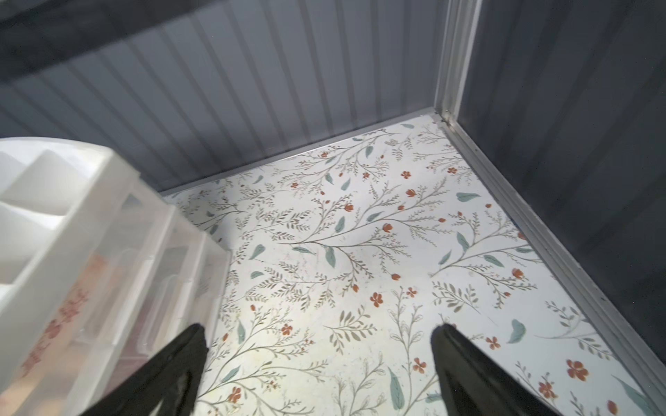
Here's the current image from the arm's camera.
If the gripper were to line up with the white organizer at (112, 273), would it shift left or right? left
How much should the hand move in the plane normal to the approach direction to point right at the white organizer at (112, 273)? left 213 mm, then down 75 mm
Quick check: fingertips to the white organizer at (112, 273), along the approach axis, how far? 116 mm
